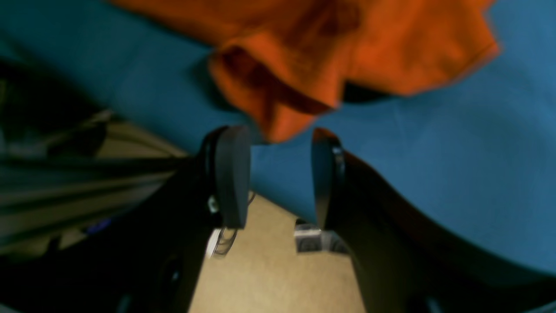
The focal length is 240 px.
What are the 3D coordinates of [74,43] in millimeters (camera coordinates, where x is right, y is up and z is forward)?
(-203, 113, 234)

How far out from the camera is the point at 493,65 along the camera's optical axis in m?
0.182

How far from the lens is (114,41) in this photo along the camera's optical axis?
0.228 m

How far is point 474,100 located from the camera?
0.183m

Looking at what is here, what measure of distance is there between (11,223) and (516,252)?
1.313ft

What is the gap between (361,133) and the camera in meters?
0.195

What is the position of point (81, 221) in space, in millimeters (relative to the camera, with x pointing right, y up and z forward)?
(-216, -71, 259)

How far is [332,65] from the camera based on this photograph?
0.170 m

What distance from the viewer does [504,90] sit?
18.0 cm

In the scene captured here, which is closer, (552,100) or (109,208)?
(552,100)

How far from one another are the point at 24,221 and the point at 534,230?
16.21 inches

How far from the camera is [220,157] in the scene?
3.24 inches

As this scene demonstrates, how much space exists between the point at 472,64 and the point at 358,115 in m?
0.085

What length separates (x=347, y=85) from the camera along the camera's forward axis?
198 mm

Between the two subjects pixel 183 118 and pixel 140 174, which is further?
pixel 140 174

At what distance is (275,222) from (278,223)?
0.013m

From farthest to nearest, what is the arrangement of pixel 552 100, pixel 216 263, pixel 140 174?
pixel 216 263, pixel 140 174, pixel 552 100

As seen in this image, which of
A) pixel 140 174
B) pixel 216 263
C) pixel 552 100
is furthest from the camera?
pixel 216 263

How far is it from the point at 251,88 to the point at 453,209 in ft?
0.619

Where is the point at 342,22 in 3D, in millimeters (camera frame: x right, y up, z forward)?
(48, 100, 177)

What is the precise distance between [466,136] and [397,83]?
7.0 centimetres

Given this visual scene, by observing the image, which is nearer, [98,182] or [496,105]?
[496,105]

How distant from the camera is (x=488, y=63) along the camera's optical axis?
7.18 inches
